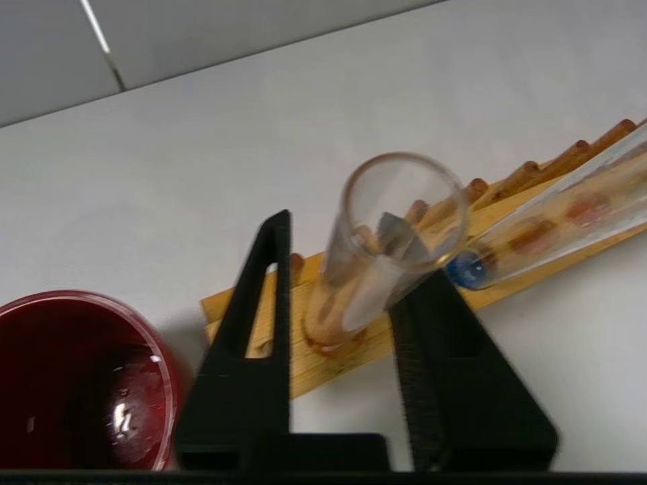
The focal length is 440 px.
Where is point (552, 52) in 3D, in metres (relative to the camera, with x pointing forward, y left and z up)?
(0.341, -0.175, 0.146)

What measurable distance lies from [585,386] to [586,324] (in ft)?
0.12

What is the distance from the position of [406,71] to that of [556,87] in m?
0.11

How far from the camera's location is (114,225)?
25.1 cm

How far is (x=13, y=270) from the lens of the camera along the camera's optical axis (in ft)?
0.77

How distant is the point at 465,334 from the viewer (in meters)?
0.09

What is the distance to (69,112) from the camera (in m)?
0.28

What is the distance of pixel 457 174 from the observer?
0.953 feet

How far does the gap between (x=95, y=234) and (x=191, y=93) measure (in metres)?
0.12

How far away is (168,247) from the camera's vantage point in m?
0.25

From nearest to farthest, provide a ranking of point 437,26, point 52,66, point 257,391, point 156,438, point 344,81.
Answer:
point 257,391 → point 156,438 → point 52,66 → point 344,81 → point 437,26

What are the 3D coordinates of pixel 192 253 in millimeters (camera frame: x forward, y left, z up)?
(250, 77, -7)

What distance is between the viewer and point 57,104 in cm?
27.0

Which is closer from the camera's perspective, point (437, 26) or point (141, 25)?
point (141, 25)

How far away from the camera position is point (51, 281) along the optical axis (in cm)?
23.6

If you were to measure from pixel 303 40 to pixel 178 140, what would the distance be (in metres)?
0.12

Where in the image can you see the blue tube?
(597, 191)

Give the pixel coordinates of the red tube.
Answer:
(373, 275)

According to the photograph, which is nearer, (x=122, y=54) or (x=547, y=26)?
(x=122, y=54)
